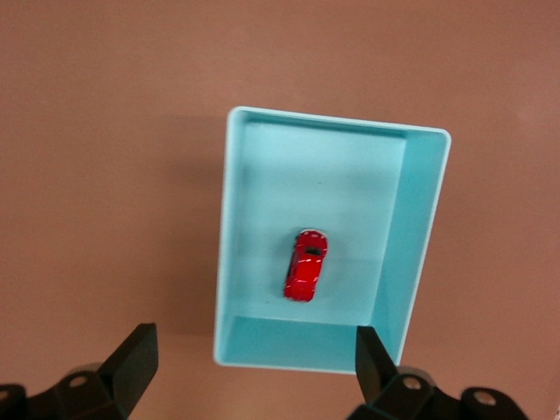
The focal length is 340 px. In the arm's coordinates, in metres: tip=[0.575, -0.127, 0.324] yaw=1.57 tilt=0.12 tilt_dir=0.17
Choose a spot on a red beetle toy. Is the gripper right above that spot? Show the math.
Red beetle toy: pixel (311, 245)
Going straight down, the gripper lands at: (267, 200)
Gap right in the picture ≈ 0.059 m
Gap up in the picture ≈ -0.054 m
Picture right, in the arm's axes = (cos(yaw), sin(yaw)) = (cos(1.57), sin(1.57)) = (0.001, 1.000)
Picture up, in the arm's axes = (-sin(yaw), cos(yaw)) = (-1.000, 0.001)
Move = gap right × picture right + gap up × picture up = 0.059 × (0.001, 1.000) + (-0.054) × (-1.000, 0.001) = (0.054, 0.059) m
Goal = tip + move = (0.575, -0.127) + (0.054, 0.059) = (0.629, -0.068) m
Length of the move = √(0.054² + 0.059²) = 0.080 m
Lined up (within 0.02 m)? 0.080 ≥ 0.02, so no
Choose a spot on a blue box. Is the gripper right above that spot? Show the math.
Blue box: pixel (354, 179)
Going straight down, the gripper lands at: (267, 200)
Gap right in the picture ≈ 0.123 m
Gap up in the picture ≈ 0.028 m
Picture right, in the arm's axes = (cos(yaw), sin(yaw)) = (cos(1.57), sin(1.57)) = (0.001, 1.000)
Picture up, in the arm's axes = (-sin(yaw), cos(yaw)) = (-1.000, 0.001)
Move = gap right × picture right + gap up × picture up = 0.123 × (0.001, 1.000) + 0.028 × (-1.000, 0.001) = (-0.028, 0.123) m
Goal = tip + move = (0.575, -0.127) + (-0.028, 0.123) = (0.547, -0.004) m
Length of the move = √((-0.028)² + 0.123²) = 0.126 m
Lined up (within 0.02 m)? 0.126 ≥ 0.02, so no
